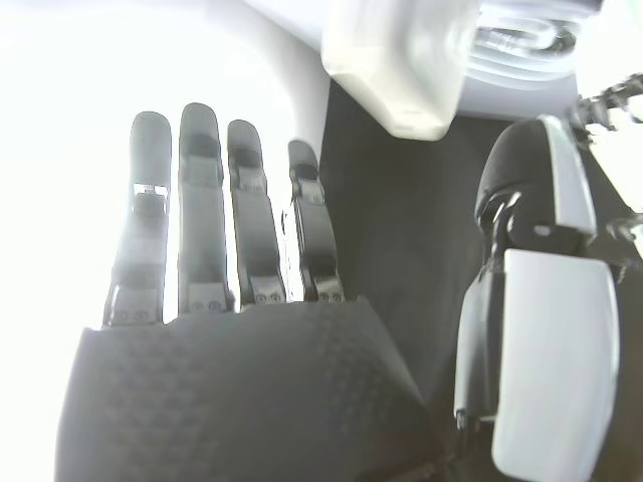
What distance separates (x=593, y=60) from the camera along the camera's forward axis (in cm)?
20.9

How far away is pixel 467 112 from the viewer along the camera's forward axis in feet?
1.855

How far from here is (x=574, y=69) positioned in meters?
0.218

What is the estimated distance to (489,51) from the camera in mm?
220

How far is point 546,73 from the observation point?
0.738 feet

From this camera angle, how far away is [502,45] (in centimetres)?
21.9

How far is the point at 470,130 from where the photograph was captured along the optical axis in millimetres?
581
